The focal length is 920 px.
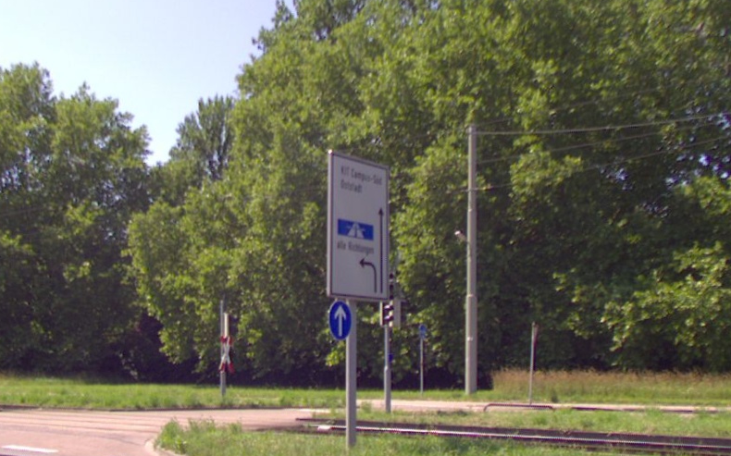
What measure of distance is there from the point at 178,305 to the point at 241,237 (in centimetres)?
871

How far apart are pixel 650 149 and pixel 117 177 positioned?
40.9m

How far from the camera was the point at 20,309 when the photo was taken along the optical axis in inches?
2531

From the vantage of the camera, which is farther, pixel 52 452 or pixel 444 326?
pixel 444 326

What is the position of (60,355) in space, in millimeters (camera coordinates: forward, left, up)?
(58855, 20251, -8130)

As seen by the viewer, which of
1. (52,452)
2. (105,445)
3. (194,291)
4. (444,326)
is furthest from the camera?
(194,291)

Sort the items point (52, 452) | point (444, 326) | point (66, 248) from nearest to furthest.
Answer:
point (52, 452) → point (444, 326) → point (66, 248)

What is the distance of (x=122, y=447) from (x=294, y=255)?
1274 inches

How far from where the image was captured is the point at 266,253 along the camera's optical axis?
47968 mm

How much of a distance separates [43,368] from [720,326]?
4268cm

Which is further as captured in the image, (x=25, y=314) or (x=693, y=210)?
(x=25, y=314)

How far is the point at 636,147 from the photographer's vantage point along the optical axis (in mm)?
46915

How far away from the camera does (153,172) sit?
7584 centimetres

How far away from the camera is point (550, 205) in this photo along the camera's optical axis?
43.5 metres

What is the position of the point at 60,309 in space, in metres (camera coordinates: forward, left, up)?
(60.89, 20.84, -5.27)

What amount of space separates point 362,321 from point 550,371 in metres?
8.86

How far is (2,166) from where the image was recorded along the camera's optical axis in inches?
2739

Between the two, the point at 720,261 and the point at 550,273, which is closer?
the point at 720,261

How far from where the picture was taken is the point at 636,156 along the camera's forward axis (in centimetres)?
4621

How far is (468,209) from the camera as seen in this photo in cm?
4275

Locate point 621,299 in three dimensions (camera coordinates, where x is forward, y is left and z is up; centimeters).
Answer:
(4058, -1043, -299)

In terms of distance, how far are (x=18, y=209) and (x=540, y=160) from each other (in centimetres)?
3819

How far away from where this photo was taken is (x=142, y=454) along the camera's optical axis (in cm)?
1592
